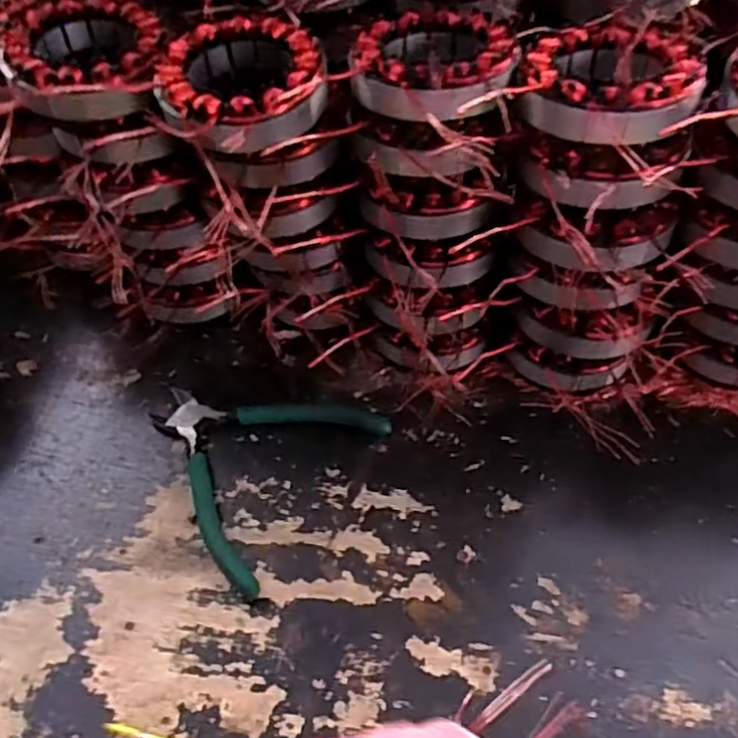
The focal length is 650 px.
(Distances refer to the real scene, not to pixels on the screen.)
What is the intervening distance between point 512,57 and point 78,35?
24.5 centimetres

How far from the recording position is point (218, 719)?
311mm

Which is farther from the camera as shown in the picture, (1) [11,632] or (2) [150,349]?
(2) [150,349]

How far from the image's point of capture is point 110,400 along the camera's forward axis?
1.450 ft

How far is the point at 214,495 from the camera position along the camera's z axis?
39.1 centimetres

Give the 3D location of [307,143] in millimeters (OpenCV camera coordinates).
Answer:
(-33, -121, 354)

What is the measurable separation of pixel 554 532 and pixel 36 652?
0.284 metres

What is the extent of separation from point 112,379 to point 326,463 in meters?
0.165

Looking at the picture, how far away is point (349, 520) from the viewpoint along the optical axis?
14.83 inches

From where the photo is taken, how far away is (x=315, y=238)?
39.8 centimetres

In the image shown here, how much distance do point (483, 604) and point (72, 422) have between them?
0.932ft

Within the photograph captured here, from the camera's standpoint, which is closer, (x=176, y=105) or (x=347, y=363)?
(x=176, y=105)

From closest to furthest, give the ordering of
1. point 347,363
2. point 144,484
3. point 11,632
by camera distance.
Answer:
point 11,632
point 144,484
point 347,363

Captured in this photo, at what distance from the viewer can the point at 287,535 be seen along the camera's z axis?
0.373 metres

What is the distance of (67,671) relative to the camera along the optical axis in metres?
0.331

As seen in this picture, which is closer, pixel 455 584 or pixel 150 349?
pixel 455 584

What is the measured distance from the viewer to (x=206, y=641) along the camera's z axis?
33.6 centimetres

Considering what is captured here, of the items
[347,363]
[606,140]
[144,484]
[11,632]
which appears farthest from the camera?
[347,363]

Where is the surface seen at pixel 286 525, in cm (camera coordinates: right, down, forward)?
(-4.8, 9.1, 37.7)

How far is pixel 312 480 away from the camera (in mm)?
396

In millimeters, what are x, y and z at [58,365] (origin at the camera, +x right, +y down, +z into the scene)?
(-217, -2, 462)

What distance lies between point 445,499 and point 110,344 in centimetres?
26.2

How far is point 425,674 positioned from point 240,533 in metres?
0.130
